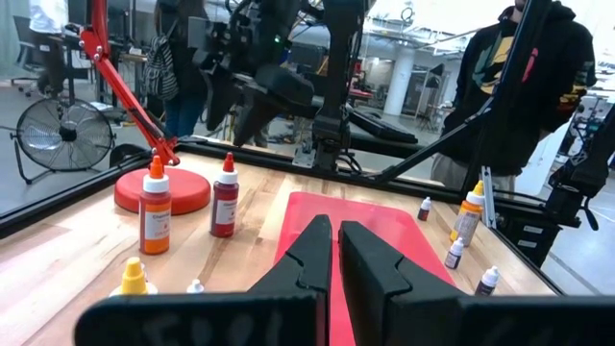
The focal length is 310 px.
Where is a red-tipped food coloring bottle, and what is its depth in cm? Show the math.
Location: (225, 185)
Endpoints: (214, 194), (237, 196)
Size in pixels = √((237 - 214)² + (196 - 194)²) = 23 px
Actual size ≈ 3.2 cm
Depth = focal length · actual size / size in pixels = 310 · 3.2 / 23 = 43.1 cm
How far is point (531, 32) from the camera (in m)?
0.64
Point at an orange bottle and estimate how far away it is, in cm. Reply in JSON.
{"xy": [155, 198], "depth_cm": 36.3}
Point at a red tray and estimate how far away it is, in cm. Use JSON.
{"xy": [389, 221], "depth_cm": 49.6}
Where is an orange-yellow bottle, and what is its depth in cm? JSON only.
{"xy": [471, 210], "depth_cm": 49.8}
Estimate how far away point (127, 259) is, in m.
0.36
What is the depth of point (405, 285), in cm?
6.0
